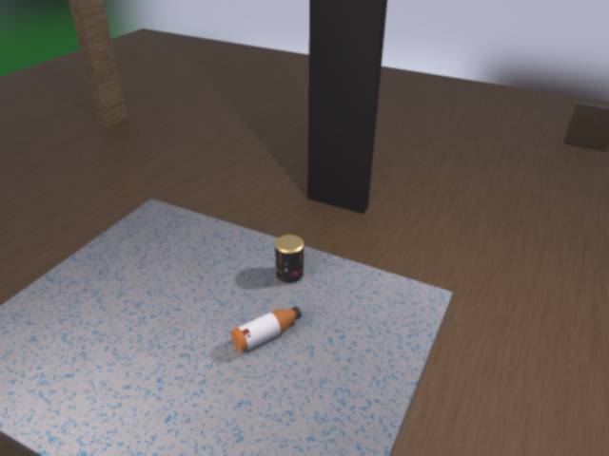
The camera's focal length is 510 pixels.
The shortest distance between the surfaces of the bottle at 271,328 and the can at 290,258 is 4.5 in.
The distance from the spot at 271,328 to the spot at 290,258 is 8.0 in.
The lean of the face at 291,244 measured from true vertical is 89°.
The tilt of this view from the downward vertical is 54°.
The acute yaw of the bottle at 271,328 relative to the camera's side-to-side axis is 34°.
